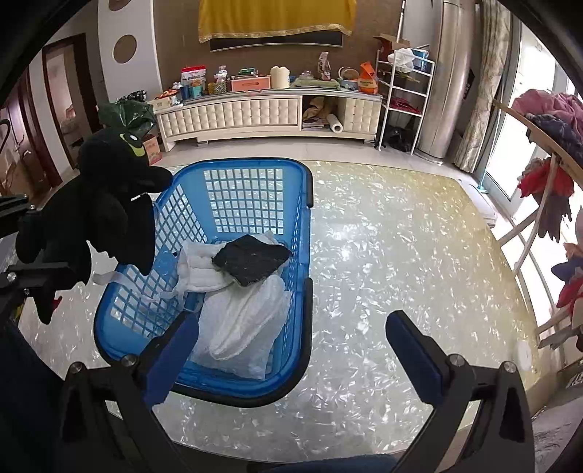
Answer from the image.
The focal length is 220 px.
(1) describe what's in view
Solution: A room with a blue plastic basket holding white and black cloth on a shiny floor, a dark item held up at the left, a long white cabinet at the back and clothes on a rack at the right.
(2) Can you tell me whether the long white cabinet located at <233, 116> or the dark folded cloth located at <251, 258> is closer to the camera?
Solution: the dark folded cloth
(3) Find the distance between the blue basket located at <299, 277> and the camera. Measure in centimeters.
Solution: 16.0 cm
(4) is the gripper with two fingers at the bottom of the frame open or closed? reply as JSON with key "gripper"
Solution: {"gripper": "open"}
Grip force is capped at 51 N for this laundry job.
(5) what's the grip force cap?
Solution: 51 N
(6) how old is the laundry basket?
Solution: can't tell from the photo
